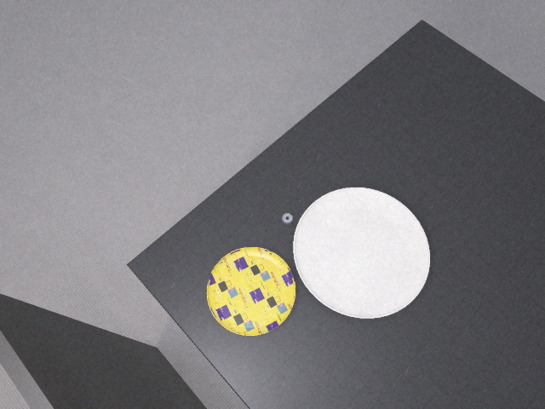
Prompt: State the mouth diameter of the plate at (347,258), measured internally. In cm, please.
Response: About 26.8 centimeters

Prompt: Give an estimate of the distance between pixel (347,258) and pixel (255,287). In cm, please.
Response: About 19.5 centimeters

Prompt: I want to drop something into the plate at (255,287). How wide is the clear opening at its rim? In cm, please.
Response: About 17.0 centimeters

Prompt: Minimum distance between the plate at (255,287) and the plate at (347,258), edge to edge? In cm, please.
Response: About 1.2 centimeters

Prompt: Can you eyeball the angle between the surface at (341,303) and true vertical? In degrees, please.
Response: About 71 deg

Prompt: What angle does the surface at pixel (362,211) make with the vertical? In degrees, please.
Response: About 88 deg

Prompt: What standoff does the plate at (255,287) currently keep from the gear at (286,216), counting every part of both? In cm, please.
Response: About 6.9 centimeters

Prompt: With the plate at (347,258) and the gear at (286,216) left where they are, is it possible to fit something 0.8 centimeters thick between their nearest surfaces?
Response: Yes

